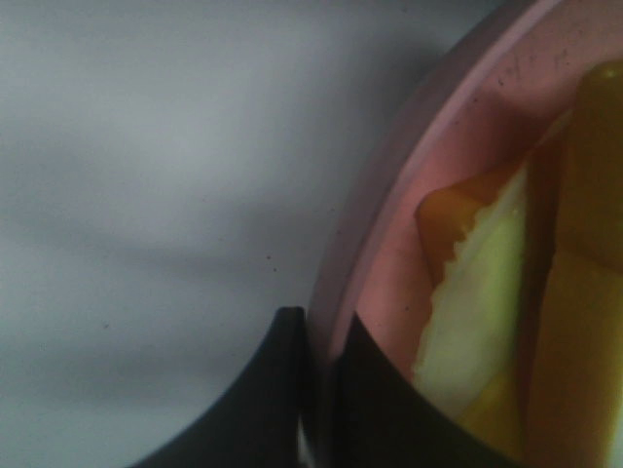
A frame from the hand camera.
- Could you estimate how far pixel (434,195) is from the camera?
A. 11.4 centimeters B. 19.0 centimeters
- A
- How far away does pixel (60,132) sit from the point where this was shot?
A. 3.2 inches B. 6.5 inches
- B
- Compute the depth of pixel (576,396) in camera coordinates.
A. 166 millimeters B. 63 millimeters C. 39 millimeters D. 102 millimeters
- D
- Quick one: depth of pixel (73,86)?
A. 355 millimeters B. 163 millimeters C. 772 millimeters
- B
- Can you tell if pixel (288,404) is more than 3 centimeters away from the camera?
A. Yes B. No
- A
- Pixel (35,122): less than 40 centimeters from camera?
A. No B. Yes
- B
